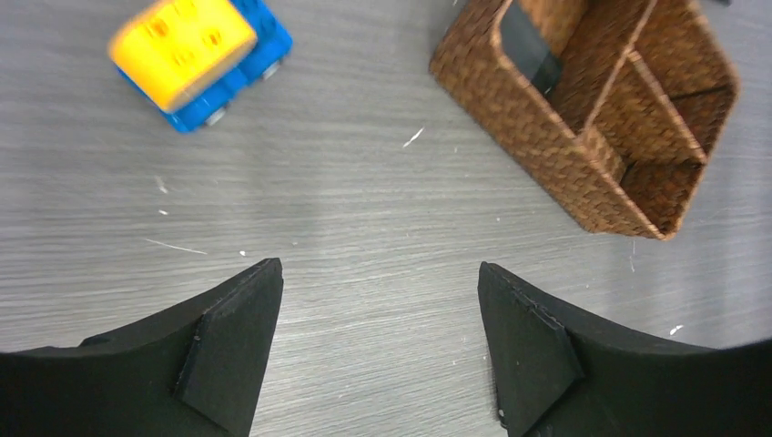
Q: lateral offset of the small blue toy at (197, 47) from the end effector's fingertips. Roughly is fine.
3 inches to the left, more or less.
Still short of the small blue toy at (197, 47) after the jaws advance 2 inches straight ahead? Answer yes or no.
yes
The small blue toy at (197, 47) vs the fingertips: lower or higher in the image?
In the image, the small blue toy at (197, 47) appears higher than the fingertips.
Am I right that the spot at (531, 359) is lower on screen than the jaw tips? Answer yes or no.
Yes.
